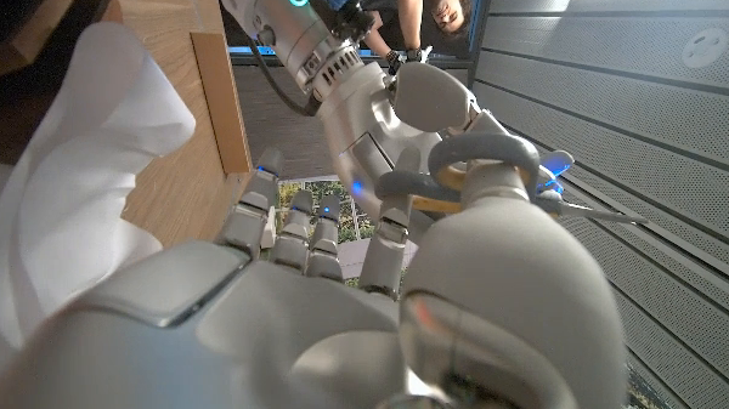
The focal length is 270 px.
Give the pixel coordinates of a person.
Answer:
[435, 5]

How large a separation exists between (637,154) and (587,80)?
0.408 meters

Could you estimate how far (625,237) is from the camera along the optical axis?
1.170 meters

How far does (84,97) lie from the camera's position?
17.0 cm

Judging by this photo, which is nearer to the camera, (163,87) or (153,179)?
(163,87)

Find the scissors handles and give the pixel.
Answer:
(490, 169)

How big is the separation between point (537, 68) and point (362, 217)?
1.389 metres

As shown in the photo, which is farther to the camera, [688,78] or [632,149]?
[632,149]

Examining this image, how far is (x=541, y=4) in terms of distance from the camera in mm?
1514

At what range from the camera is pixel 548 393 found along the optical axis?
4.3cm

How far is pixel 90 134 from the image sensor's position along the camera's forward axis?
0.555 ft

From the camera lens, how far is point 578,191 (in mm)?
1365

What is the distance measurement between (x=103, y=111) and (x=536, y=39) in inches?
78.01

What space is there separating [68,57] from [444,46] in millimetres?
2160

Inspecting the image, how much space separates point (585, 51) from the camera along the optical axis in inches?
50.85

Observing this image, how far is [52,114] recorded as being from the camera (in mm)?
162

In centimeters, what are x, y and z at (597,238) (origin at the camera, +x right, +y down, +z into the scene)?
(114.9, 15.6, 128.9)

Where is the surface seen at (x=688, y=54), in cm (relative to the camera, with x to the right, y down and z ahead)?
(116.1, -49.8, 94.6)

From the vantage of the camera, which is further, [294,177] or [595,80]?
[294,177]
